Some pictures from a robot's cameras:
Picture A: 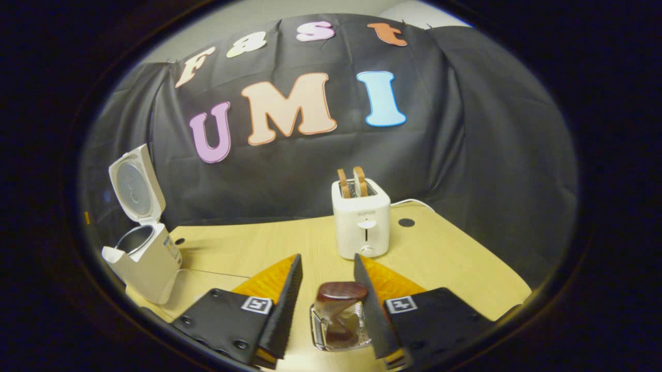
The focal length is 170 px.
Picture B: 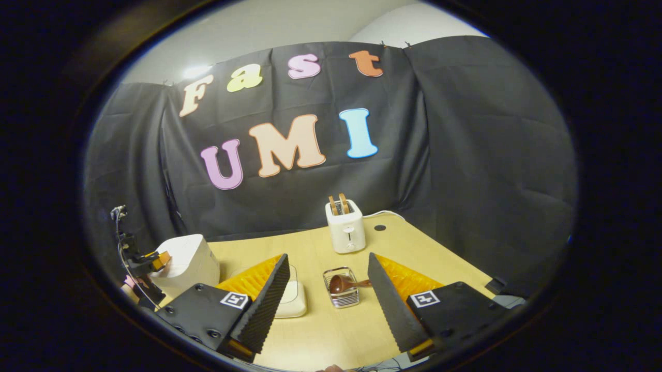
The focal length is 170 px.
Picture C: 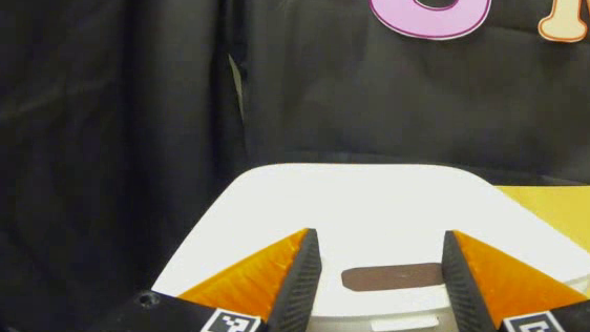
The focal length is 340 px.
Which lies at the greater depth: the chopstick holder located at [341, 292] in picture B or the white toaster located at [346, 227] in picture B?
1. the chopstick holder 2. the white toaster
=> 2
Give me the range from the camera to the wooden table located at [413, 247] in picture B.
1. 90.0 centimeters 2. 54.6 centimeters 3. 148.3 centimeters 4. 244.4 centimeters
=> 2
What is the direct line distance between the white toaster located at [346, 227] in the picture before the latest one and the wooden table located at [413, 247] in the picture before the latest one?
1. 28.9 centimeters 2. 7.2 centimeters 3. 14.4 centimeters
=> 1
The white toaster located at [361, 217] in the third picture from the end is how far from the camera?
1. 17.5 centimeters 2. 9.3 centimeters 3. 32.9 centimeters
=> 3
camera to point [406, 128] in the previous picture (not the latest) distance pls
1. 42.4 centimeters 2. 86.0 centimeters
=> 2
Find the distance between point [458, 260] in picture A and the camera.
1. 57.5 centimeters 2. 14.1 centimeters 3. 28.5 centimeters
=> 3
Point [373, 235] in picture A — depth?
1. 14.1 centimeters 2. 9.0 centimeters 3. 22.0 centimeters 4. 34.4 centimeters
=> 4
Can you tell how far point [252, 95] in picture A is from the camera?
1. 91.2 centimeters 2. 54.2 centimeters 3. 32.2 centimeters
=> 2
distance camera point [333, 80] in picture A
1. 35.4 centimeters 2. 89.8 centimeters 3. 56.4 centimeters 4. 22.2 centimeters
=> 3
